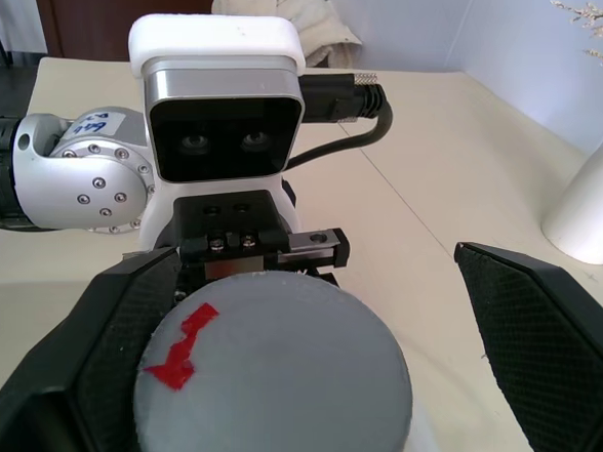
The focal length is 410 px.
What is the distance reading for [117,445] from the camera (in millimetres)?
64

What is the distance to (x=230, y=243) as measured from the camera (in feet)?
0.42

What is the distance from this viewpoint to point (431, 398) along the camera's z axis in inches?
11.09

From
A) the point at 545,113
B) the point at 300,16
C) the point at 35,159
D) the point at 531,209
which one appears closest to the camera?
the point at 35,159

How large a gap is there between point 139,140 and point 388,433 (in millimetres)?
173

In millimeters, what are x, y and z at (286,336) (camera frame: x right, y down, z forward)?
(-3, 20, 73)

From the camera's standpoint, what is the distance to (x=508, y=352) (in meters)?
0.08

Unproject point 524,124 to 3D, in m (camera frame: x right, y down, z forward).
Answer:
(0.388, -0.177, 0.712)

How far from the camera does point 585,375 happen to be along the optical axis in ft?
0.20

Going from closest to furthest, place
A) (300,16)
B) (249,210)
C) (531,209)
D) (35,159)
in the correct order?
(249,210)
(35,159)
(531,209)
(300,16)

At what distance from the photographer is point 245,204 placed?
142 mm

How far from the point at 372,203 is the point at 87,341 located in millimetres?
404

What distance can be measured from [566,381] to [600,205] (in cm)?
43.2

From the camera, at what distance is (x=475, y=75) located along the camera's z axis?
0.87m

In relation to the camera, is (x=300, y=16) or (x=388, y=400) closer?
(x=388, y=400)

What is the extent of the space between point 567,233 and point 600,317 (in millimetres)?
439

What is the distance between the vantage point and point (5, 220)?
0.19 metres

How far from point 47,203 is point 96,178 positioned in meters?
0.03

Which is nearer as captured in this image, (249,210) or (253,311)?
(253,311)

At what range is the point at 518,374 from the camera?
78 mm

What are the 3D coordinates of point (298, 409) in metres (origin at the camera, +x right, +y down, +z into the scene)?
(0.000, 0.029, 0.065)

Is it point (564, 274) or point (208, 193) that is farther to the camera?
point (208, 193)

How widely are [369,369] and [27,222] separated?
0.20m
